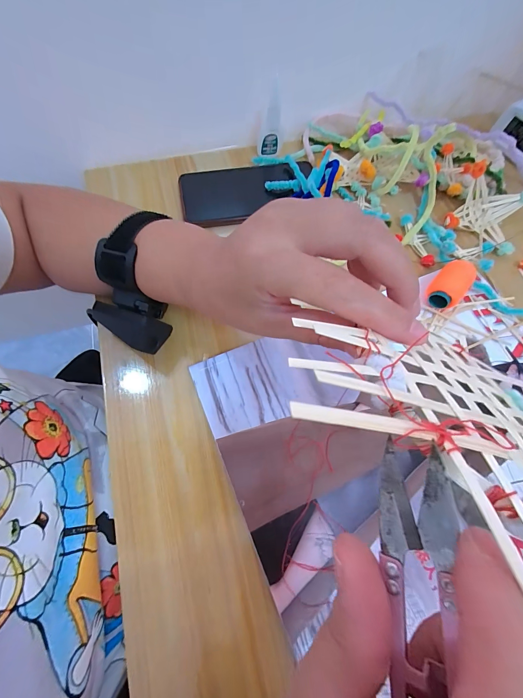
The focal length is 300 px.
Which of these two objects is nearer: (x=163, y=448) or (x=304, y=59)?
(x=163, y=448)

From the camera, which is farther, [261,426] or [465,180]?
[465,180]

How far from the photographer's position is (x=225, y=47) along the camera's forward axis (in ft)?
0.645

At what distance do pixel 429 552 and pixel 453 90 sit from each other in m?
0.589

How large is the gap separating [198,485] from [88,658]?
0.365 ft

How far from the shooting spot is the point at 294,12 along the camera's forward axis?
21.3cm

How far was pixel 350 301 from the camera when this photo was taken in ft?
0.422

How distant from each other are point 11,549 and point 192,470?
0.384 feet

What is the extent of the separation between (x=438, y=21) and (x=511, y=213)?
22.4cm

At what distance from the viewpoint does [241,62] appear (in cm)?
23.0

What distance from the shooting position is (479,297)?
1.045ft

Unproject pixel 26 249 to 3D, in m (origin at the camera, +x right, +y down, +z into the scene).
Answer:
(-0.208, -0.087, 0.249)

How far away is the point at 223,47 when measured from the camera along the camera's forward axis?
19.6 cm

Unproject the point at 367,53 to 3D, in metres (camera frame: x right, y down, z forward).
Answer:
(0.115, -0.325, 0.323)

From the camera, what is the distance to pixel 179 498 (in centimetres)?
23.6

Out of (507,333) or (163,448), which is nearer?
(163,448)

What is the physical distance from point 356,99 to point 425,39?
87 mm

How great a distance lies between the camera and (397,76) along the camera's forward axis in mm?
381

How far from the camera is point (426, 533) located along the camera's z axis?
0.092 metres

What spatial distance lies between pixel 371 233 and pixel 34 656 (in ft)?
0.878

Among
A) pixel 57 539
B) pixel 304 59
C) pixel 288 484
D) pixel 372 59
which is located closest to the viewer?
pixel 57 539

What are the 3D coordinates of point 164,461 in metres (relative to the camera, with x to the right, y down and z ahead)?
(-0.083, 0.095, 0.247)

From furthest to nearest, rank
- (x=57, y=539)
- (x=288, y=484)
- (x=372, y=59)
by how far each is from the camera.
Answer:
(x=372, y=59) > (x=288, y=484) > (x=57, y=539)
